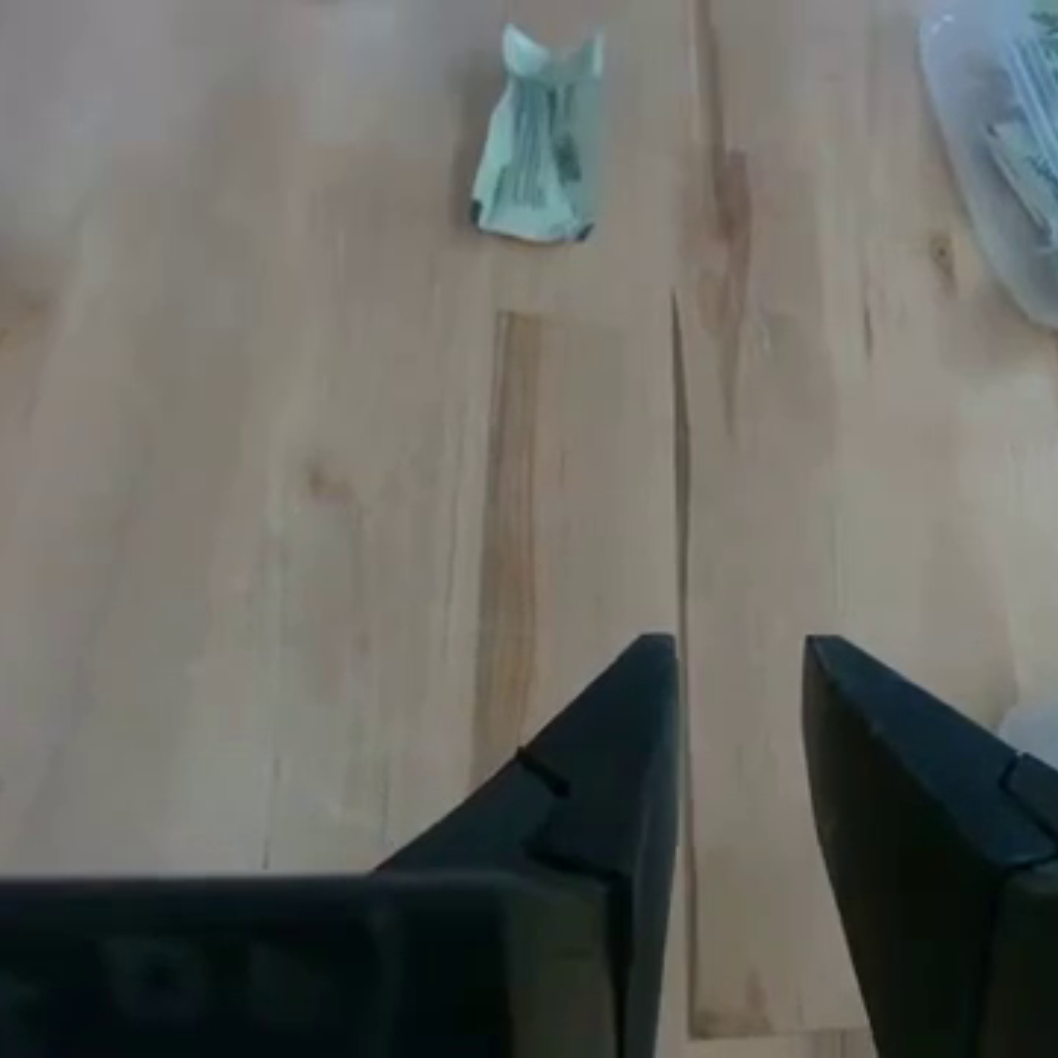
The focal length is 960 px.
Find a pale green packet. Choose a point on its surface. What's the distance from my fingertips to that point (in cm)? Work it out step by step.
Where the fingertips would meet: pixel (764, 686), depth ≈ 10.9 cm
Pale green packet: pixel (536, 180), depth ≈ 23.8 cm
Ahead = object depth - fingertip depth = 23.8 - 10.9 = 12.9 cm
Right of the fingertips ≈ -4.4 cm
Down from the fingertips ≈ -10.4 cm
Distance = √(ahead² + right² + down²) = √(12.9² + (-4.4)² + (-10.4)²) = 17.1 cm
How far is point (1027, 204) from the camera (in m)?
0.28
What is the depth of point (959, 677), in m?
0.23
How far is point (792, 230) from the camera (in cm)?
26.2
